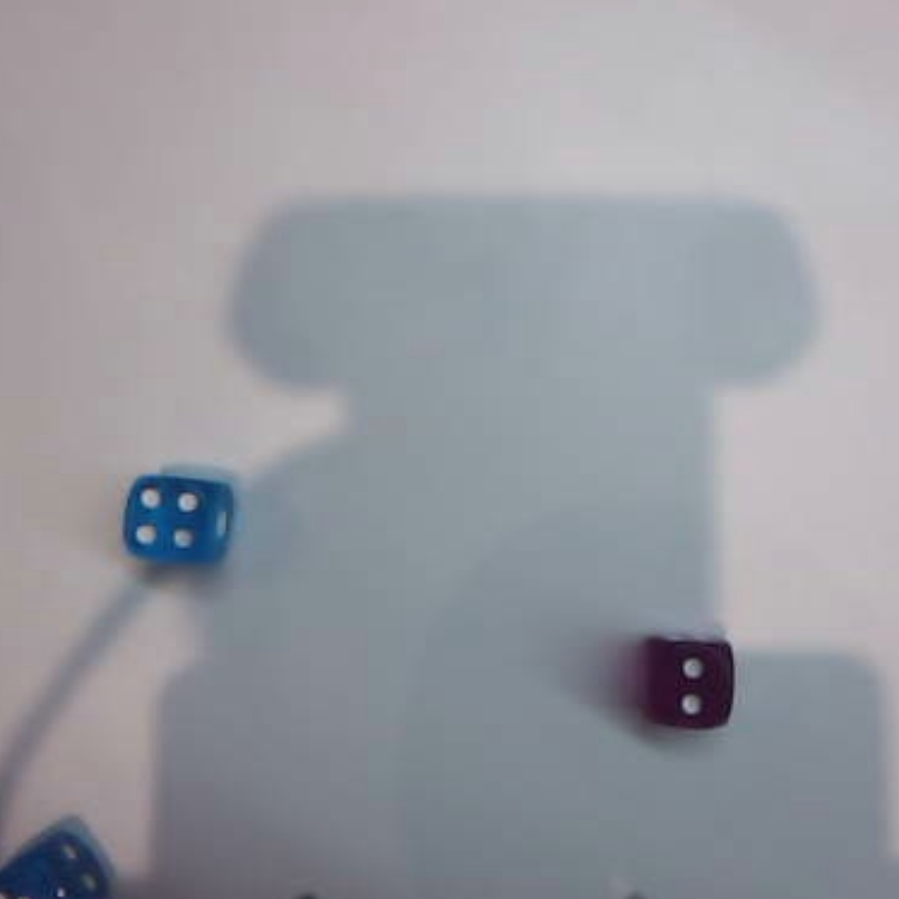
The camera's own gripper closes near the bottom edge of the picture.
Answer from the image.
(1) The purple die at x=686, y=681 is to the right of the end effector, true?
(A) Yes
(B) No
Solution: A
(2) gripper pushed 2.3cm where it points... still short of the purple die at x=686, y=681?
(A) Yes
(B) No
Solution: A
